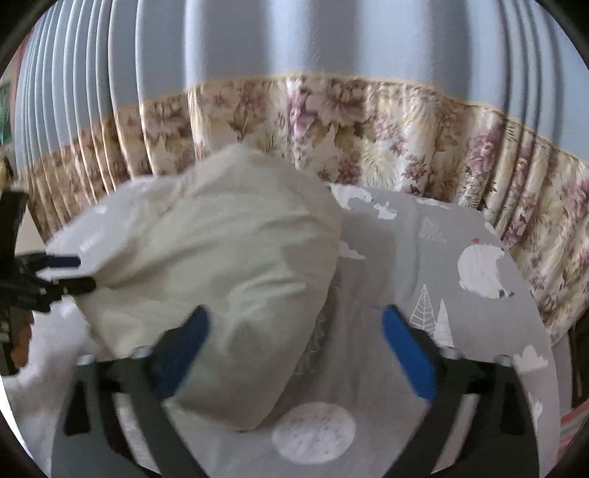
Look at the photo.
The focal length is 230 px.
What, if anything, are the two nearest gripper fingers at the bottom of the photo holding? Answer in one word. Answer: Nothing
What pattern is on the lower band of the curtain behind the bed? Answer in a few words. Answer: Pink and cream flowers
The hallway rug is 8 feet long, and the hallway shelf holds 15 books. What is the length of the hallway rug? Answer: The hallway rug is 8 feet long.
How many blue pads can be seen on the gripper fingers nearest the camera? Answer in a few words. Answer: Two blue pads
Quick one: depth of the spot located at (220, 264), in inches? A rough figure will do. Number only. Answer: 6
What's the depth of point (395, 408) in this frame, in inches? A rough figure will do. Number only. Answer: 5
